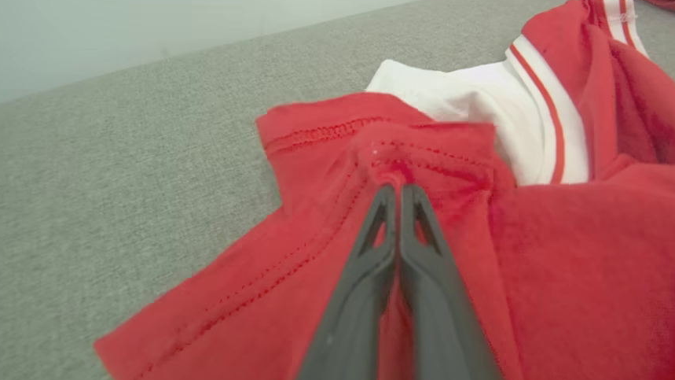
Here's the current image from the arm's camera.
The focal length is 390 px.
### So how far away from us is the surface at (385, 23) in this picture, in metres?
0.286 metres.

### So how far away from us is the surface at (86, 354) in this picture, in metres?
0.129 metres.

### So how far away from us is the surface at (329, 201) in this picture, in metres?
0.143 metres.

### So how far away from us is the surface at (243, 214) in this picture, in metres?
0.162 metres.

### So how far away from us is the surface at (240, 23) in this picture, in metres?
0.445 metres.

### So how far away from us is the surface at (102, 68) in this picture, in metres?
0.418 metres.

